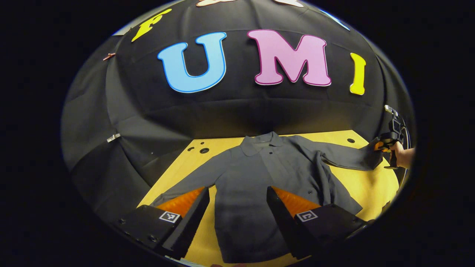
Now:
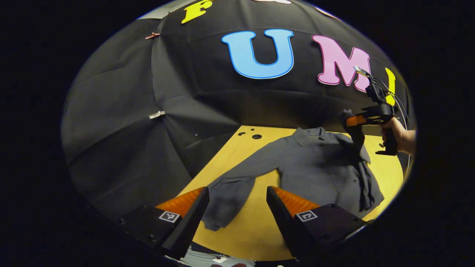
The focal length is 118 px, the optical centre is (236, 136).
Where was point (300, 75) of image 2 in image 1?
[236, 80]
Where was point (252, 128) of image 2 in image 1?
[202, 141]
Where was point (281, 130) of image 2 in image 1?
[229, 140]
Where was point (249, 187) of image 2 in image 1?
hidden
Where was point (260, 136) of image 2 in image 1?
[208, 150]
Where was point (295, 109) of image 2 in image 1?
[237, 118]
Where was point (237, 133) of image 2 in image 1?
[187, 149]
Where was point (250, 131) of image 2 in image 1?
[200, 145]
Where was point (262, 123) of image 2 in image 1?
[212, 135]
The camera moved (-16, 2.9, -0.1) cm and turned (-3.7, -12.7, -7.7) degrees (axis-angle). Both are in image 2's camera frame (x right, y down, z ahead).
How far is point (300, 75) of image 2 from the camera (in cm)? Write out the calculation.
Same point in image 1: (236, 80)
Lens distortion: too large to triangulate
Estimated depth: about 40.8 cm
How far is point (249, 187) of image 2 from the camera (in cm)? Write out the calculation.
Same point in image 1: hidden, so can't triangulate
Estimated depth: about 33.5 cm
